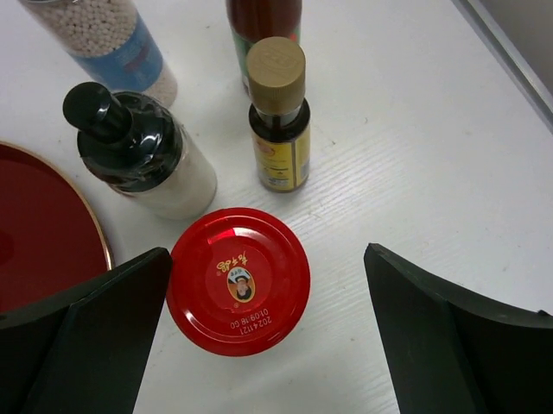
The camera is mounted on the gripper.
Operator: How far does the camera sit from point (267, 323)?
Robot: 13.7 centimeters.
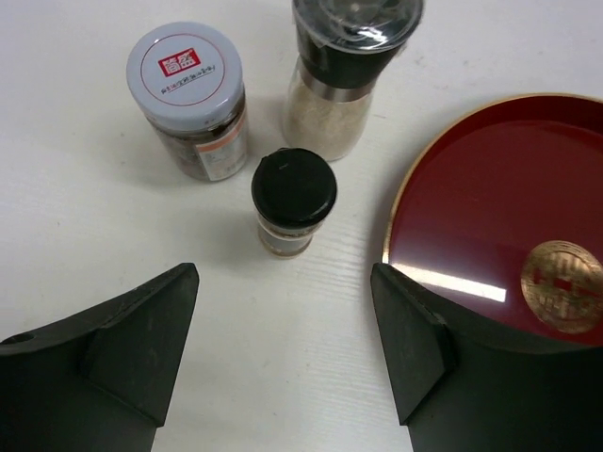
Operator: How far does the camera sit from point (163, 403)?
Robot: 11.4 centimeters.
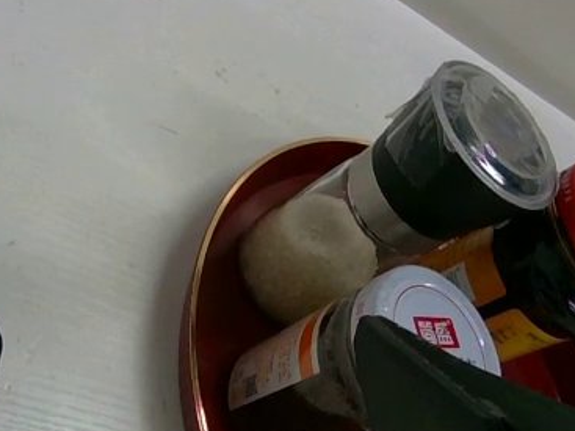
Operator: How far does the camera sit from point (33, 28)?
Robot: 30.2 centimeters.
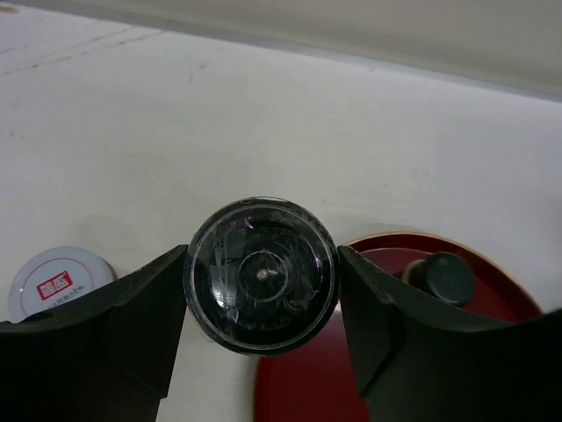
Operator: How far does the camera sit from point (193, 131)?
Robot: 38.0 centimeters.
